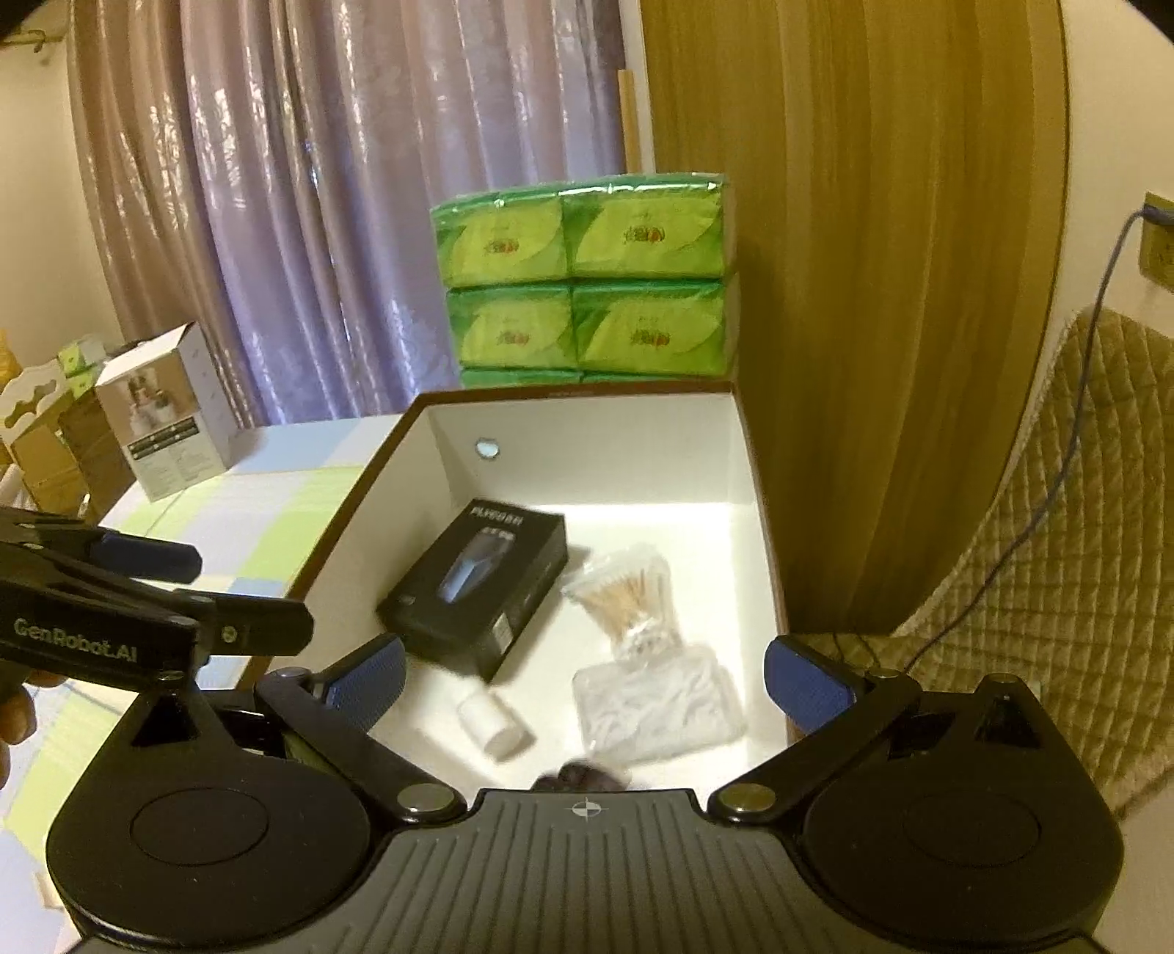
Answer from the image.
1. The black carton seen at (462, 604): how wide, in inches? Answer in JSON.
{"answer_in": 3.4}
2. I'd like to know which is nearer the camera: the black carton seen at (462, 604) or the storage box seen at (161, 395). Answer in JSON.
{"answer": "black carton"}
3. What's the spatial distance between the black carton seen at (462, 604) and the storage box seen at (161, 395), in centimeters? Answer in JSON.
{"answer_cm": 50.9}
